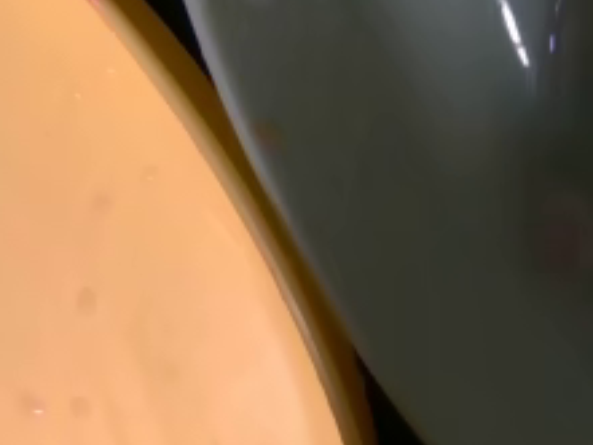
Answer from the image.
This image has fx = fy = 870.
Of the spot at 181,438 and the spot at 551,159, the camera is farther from the spot at 181,438.
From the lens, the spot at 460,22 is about 7.6 cm away.
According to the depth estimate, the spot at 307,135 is 8.2 cm from the camera.
